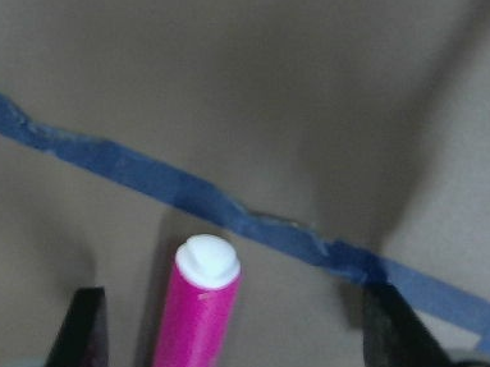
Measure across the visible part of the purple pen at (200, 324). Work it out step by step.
Real size ≈ 1.6 cm
Edge pixels: (163, 317), (225, 330)
Size in the image = √((225 - 163)² + (330 - 317)²) = 63 px
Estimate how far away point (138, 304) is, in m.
0.156
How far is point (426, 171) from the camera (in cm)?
13.6
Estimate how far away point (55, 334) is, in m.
0.162
